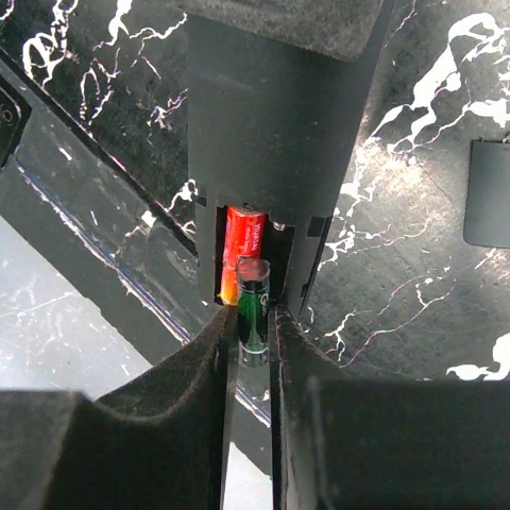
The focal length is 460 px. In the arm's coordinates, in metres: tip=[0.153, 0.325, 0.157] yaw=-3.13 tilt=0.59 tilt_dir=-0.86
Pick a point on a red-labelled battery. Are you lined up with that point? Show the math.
Red-labelled battery: at (245, 222)
Where the gripper would land: (355, 194)
Gap right in the image ≈ 0.008 m, ignoring height (the point only appears left of the landing spot because of the viewpoint)
Gap up in the image ≈ 0.039 m, ignoring height (the point only appears below the landing spot because of the viewpoint)
Image right, in the arm's axes = (cos(yaw), sin(yaw)) = (cos(-3.13), sin(-3.13)) = (-1.000, -0.012)
Image up, in the arm's axes = (-sin(yaw), cos(yaw)) = (0.012, -1.000)
Move = gap right × image right + gap up × image up = 0.008 × (-1.000, -0.012) + 0.039 × (0.012, -1.000) = (-0.008, -0.039) m
Goal = tip + move = (0.153, 0.325) + (-0.008, -0.039) = (0.145, 0.286) m
Distance to move = √((-0.008)² + (-0.039)²) = 0.040 m
Lined up (within 0.02 m)? 0.040 ≥ 0.02, so no
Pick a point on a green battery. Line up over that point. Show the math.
Green battery: at (251, 270)
Where the gripper would land: (355, 194)
Gap right in the image ≈ 0.009 m, ignoring height (the point only appears left of the landing spot because of the viewpoint)
Gap up in the image ≈ 0.026 m, ignoring height (the point only appears below the landing spot because of the viewpoint)
Image right, in the arm's axes = (cos(yaw), sin(yaw)) = (cos(-3.13), sin(-3.13)) = (-1.000, -0.012)
Image up, in the arm's axes = (-sin(yaw), cos(yaw)) = (0.012, -1.000)
Move = gap right × image right + gap up × image up = 0.009 × (-1.000, -0.012) + 0.026 × (0.012, -1.000) = (-0.009, -0.026) m
Goal = tip + move = (0.153, 0.325) + (-0.009, -0.026) = (0.144, 0.299) m
Distance to move = √((-0.009)² + (-0.026)²) = 0.028 m
Lined up before the move (within 0.02 m)? 0.028 ≥ 0.02, so no
